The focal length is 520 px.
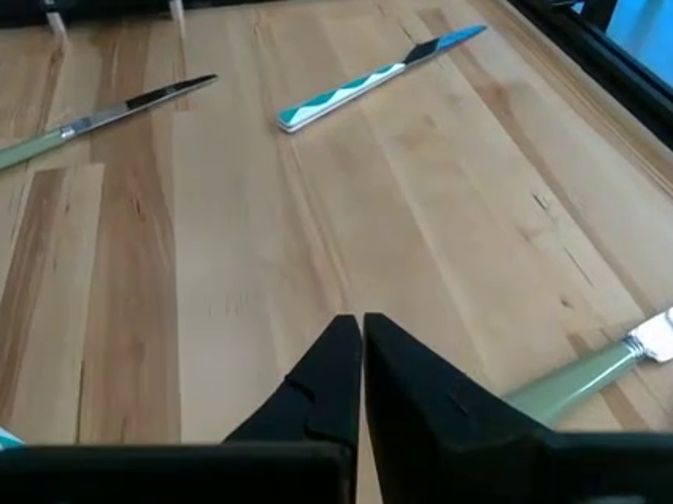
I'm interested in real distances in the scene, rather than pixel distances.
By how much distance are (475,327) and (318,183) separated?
5.09 inches

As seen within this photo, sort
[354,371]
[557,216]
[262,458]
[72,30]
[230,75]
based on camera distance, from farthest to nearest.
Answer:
[72,30]
[230,75]
[557,216]
[354,371]
[262,458]

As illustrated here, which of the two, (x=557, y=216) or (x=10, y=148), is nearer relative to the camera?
(x=557, y=216)

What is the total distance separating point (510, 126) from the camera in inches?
14.26

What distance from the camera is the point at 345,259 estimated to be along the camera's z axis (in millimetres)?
277

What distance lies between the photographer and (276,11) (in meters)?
0.48

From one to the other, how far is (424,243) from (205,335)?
127mm

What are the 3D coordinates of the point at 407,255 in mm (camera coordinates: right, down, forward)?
(38, 2, 279)

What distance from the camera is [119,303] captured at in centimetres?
25.3

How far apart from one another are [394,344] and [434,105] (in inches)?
12.59

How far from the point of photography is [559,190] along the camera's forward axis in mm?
317

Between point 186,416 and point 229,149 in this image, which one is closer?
point 186,416

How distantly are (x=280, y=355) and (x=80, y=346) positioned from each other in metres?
0.10

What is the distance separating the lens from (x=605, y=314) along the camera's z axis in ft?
0.84

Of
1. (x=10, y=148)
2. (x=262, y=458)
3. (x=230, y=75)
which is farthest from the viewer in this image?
(x=230, y=75)

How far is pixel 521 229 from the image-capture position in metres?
0.29

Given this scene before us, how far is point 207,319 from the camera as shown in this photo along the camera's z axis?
24.9 cm

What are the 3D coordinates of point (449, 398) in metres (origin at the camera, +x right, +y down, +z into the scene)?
(0.015, 0.019, 0.069)

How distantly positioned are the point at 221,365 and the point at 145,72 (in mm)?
278

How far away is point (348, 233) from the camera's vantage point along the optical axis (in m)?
0.29

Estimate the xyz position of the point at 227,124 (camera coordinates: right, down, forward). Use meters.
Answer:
(-0.076, -0.089, 0.356)

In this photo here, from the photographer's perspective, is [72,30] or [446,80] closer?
[446,80]

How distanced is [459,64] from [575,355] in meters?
0.27
